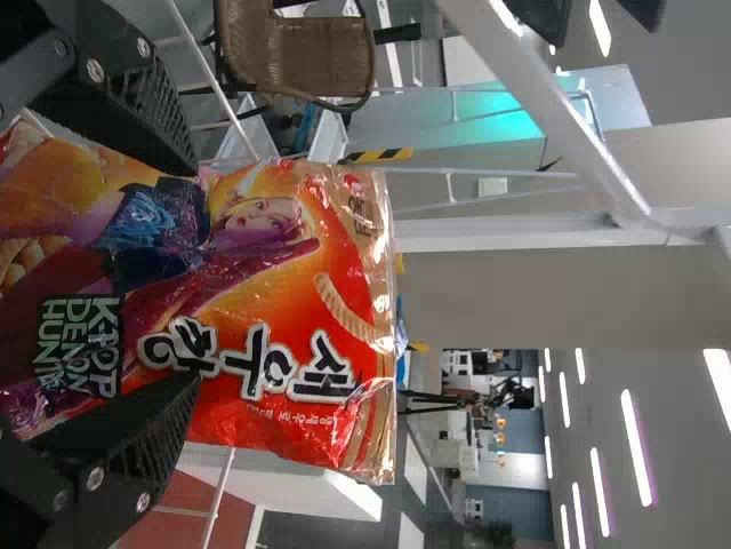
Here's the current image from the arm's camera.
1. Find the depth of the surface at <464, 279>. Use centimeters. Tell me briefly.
The surface at <464, 279> lies at roughly 184.0 cm from the camera.
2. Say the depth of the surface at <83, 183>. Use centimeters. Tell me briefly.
The surface at <83, 183> sits 19.5 cm from the camera.
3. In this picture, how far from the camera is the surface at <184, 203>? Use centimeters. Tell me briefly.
The distance from the camera to the surface at <184, 203> is 20.5 cm.
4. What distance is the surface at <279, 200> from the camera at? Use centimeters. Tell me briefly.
The distance from the camera to the surface at <279, 200> is 21.9 cm.
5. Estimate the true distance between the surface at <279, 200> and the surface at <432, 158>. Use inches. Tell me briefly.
The surface at <279, 200> and the surface at <432, 158> are 74.7 in apart.
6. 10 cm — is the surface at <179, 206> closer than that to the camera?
No.
